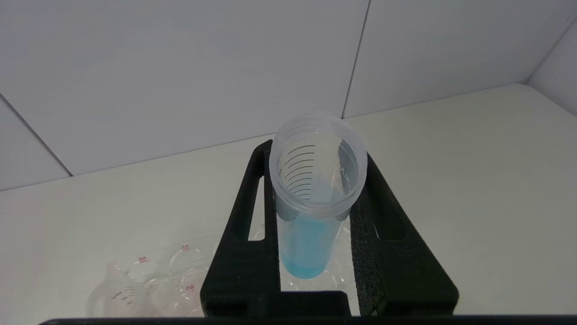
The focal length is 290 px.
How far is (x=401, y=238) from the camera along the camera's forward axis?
0.263 feet

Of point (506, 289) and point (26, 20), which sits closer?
point (26, 20)

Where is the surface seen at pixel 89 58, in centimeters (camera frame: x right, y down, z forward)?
(-19.3, -10.1, 28.5)

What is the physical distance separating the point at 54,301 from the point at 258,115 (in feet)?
1.023

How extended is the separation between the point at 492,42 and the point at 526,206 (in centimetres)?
25.6

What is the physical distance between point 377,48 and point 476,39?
0.175 metres

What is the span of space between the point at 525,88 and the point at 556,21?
132 millimetres

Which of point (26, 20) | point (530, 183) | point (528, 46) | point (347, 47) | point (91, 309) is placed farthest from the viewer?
point (528, 46)

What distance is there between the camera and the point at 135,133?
14.58 inches

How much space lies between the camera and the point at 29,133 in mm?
325

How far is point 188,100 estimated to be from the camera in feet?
1.177

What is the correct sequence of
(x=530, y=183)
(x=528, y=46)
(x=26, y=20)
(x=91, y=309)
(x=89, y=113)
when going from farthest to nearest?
(x=528, y=46), (x=530, y=183), (x=89, y=113), (x=91, y=309), (x=26, y=20)

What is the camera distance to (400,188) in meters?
0.402

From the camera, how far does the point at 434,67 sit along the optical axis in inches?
18.02

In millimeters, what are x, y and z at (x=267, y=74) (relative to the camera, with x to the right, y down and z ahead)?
(-23, -108, 367)

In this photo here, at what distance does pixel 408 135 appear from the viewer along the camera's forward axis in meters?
0.470

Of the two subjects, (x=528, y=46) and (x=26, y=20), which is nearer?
(x=26, y=20)

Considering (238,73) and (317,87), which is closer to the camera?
(238,73)

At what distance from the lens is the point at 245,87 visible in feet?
1.217

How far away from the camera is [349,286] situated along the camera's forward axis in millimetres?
294

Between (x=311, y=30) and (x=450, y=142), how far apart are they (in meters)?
0.291

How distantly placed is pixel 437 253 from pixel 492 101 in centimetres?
35.4

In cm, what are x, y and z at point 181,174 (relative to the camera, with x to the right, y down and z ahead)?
(-14.4, 1.9, 40.3)
